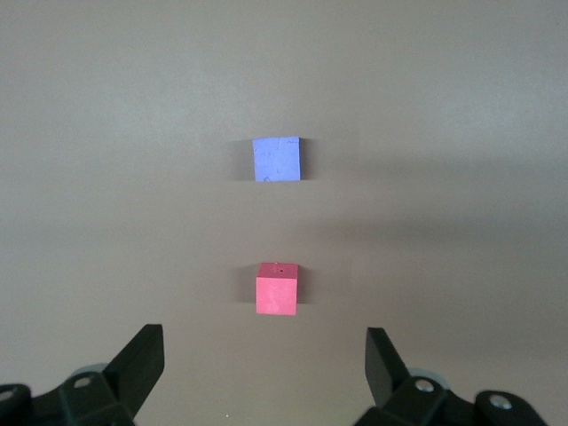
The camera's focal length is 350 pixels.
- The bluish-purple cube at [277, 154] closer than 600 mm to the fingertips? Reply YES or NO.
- YES.
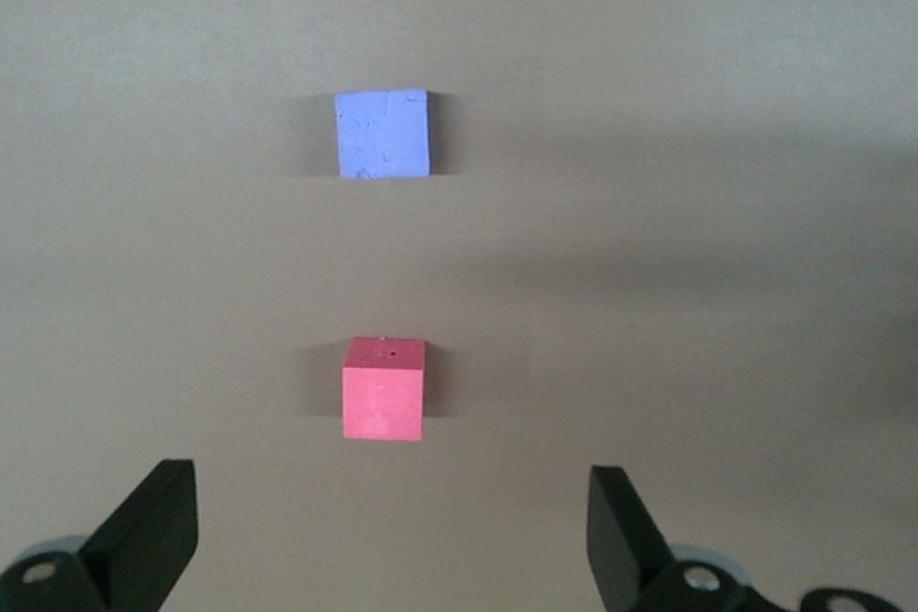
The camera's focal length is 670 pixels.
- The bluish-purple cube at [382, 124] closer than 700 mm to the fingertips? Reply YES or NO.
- YES.
